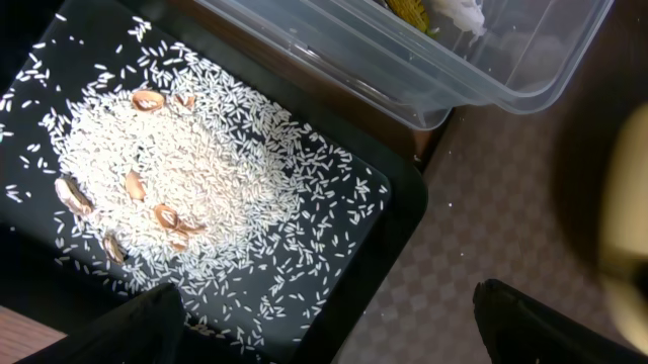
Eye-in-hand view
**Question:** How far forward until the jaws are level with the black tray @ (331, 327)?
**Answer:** around 0.094 m

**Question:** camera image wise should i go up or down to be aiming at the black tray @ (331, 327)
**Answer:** down

